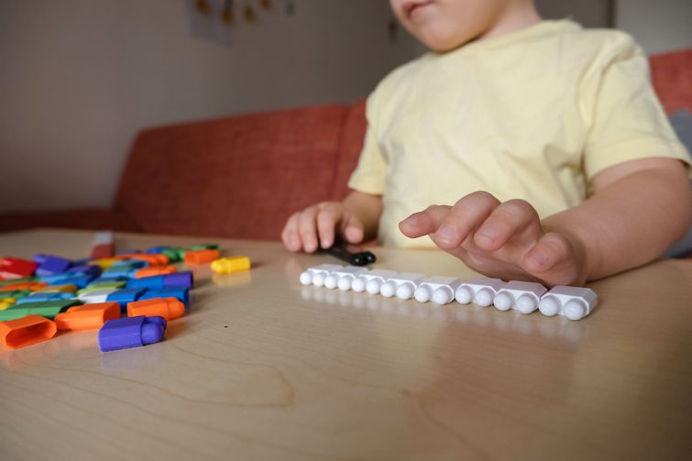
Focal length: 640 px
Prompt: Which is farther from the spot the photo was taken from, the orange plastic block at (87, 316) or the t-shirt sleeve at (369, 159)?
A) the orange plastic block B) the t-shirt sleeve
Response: B) the t-shirt sleeve

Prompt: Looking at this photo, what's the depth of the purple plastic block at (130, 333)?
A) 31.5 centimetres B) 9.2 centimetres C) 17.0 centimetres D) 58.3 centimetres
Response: A) 31.5 centimetres

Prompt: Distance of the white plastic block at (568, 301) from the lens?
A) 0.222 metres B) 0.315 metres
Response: B) 0.315 metres

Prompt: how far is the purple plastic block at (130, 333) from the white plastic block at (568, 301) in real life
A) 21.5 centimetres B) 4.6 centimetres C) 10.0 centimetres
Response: A) 21.5 centimetres

